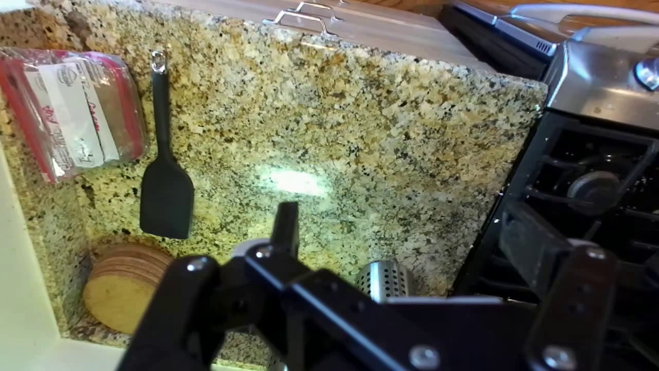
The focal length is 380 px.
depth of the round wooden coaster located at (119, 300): 75 cm
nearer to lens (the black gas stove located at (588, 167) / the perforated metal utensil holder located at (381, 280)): The black gas stove
